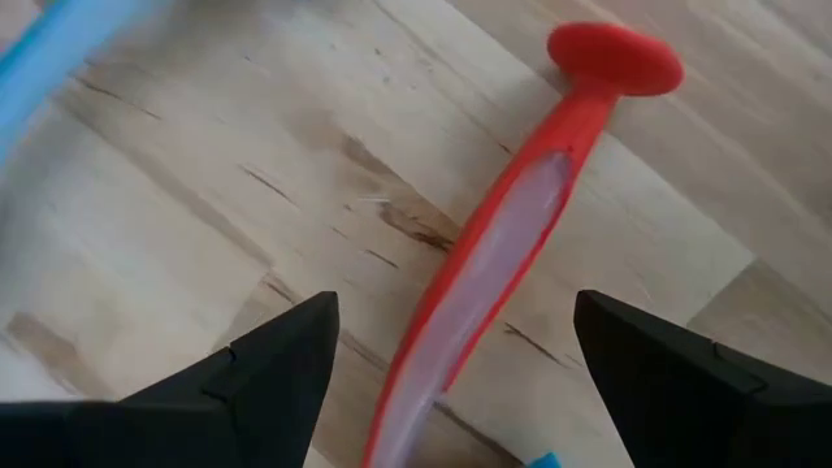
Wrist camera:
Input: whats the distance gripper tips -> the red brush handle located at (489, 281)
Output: Roughly 0.9 in.
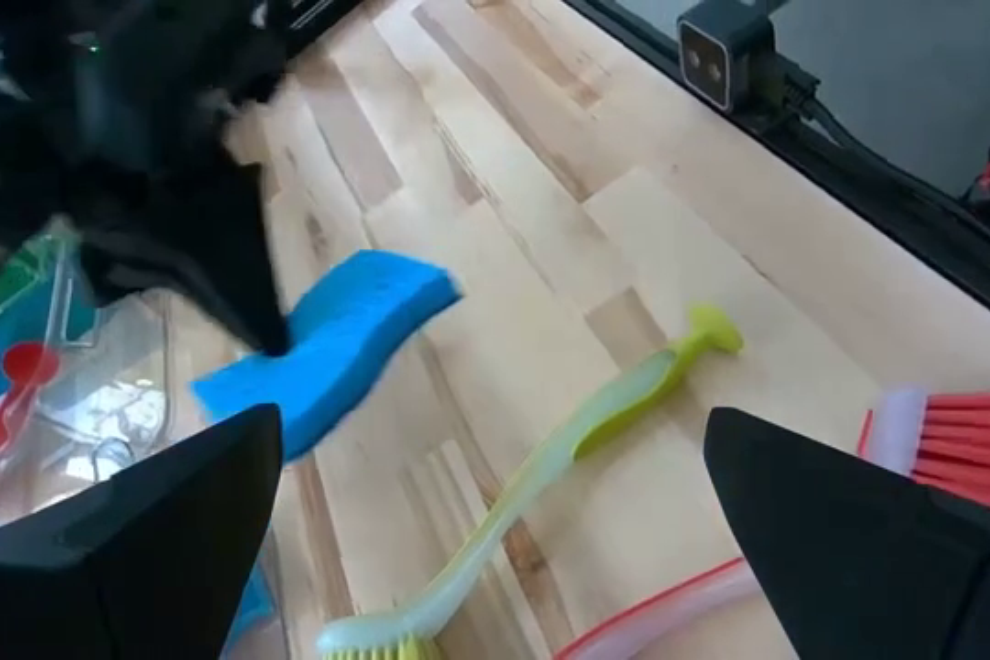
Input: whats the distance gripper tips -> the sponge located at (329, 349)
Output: Roughly 5.4 in.
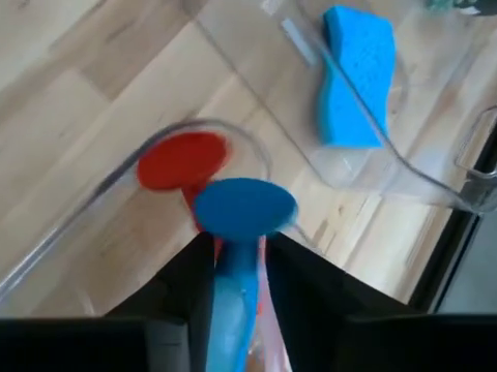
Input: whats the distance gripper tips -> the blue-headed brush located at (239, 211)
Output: Roughly 0.7 in.
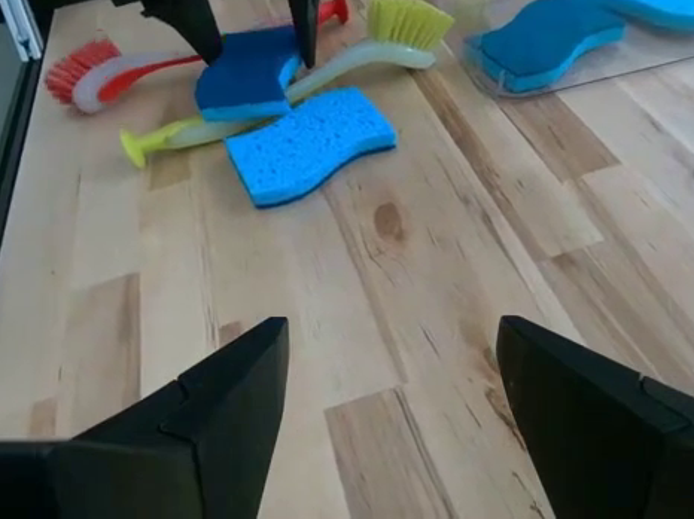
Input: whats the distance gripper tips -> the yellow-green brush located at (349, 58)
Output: Roughly 11.9 in.
